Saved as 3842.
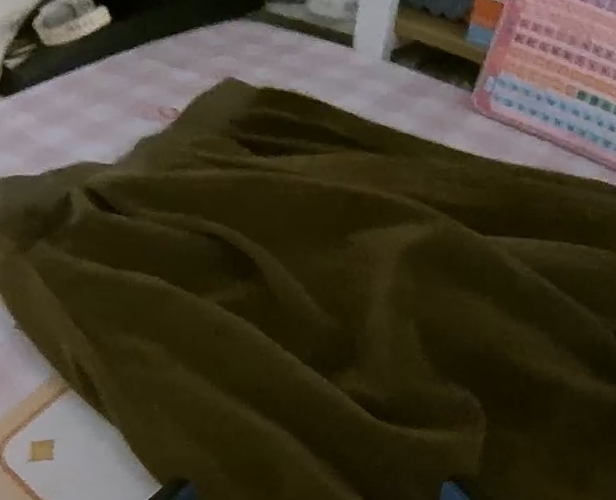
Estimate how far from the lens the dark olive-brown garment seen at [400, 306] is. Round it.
28 centimetres.
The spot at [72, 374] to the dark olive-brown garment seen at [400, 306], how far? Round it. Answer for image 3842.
15 centimetres.
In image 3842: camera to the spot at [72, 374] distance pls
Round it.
25 centimetres.
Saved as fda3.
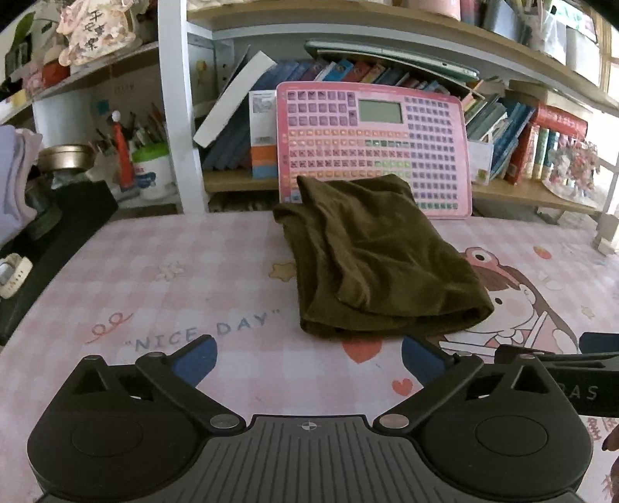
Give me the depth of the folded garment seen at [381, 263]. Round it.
25 centimetres.
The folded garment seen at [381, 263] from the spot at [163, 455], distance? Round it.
23 centimetres.
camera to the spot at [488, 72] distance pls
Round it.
45 centimetres.
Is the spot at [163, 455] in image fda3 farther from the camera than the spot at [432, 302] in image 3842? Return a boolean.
False
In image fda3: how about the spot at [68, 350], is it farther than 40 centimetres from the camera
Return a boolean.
False
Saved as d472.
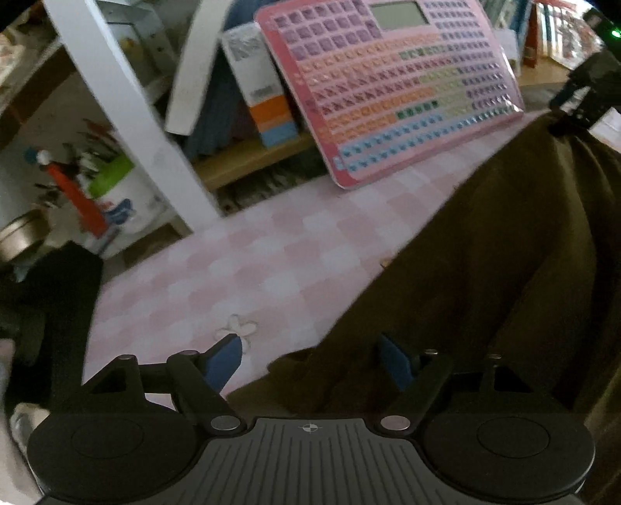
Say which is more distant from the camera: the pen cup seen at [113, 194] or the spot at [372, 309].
The pen cup seen at [113, 194].
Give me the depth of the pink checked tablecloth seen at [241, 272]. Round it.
26 centimetres.
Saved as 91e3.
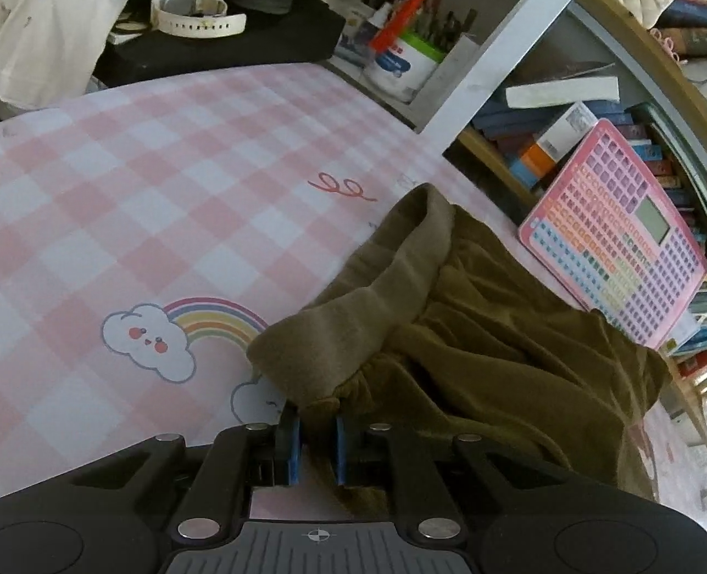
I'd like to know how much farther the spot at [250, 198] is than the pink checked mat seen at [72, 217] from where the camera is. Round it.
8 centimetres.
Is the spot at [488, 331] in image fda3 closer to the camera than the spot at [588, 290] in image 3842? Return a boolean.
True
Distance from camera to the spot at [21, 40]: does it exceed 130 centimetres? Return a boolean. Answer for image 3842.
False
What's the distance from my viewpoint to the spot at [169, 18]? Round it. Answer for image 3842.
64 centimetres.
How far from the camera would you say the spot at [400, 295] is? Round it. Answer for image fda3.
22 centimetres.
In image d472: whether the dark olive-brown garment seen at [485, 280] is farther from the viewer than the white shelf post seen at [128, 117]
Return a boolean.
False
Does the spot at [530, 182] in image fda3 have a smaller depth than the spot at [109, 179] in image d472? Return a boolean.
False
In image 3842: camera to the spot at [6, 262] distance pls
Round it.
29 centimetres.
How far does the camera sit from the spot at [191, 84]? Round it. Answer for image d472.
20 centimetres.
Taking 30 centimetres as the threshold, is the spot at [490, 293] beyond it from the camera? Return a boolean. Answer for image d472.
False
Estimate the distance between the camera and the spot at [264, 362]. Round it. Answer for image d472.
20 centimetres.
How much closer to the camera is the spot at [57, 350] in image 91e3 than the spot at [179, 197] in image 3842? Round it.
20 centimetres.
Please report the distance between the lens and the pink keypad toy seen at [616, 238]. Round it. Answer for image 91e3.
46 centimetres.
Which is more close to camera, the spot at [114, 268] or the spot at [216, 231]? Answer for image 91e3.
The spot at [114, 268].
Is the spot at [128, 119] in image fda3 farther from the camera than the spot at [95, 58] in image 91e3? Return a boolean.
True
